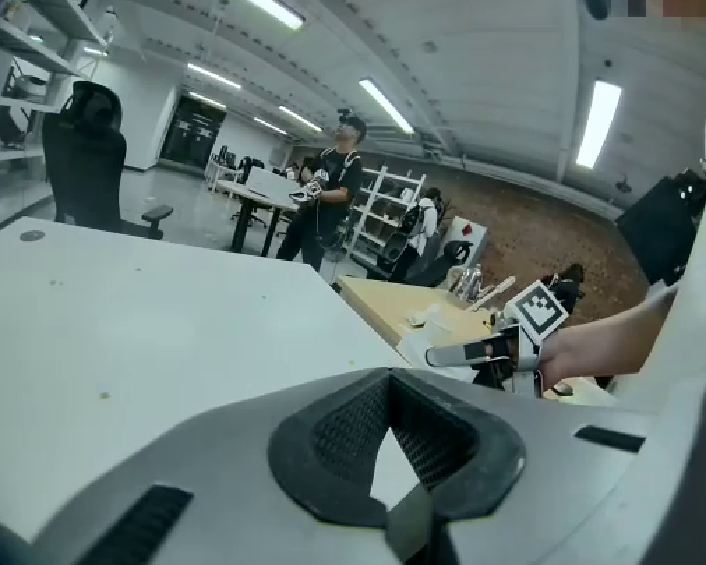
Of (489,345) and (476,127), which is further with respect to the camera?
(476,127)

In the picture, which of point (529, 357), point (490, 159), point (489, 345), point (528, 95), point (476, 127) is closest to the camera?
point (529, 357)

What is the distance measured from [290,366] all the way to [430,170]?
4.524 metres

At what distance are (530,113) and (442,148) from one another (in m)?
1.932

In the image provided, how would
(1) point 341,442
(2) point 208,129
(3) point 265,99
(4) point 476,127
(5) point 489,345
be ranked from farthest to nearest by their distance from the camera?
(2) point 208,129 → (3) point 265,99 → (4) point 476,127 → (5) point 489,345 → (1) point 341,442

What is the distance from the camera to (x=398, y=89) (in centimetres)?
232.6

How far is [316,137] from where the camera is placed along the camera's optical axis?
4.607 m

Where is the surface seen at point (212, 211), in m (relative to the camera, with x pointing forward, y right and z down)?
(3.412, -2.560, -1.230)

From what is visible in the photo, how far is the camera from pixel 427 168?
149.60 inches

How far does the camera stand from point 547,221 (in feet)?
7.830

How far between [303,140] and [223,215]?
9.470 feet

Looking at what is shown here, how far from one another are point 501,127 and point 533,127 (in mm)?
486

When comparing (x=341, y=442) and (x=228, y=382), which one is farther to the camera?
(x=228, y=382)

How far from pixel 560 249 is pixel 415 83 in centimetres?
323.4

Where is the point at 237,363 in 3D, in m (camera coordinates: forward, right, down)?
(0.254, -0.149, 0.104)

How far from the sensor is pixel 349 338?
40.3 cm

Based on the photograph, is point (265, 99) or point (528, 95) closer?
point (528, 95)

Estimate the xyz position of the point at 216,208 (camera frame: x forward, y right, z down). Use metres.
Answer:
(3.663, -2.660, -1.371)

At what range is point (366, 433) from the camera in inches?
3.25

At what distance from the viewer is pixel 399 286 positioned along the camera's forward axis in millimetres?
883

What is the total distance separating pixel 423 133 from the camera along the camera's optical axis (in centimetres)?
326.0

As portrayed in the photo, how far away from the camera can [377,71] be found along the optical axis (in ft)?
6.903

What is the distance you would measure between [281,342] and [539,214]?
3.905m
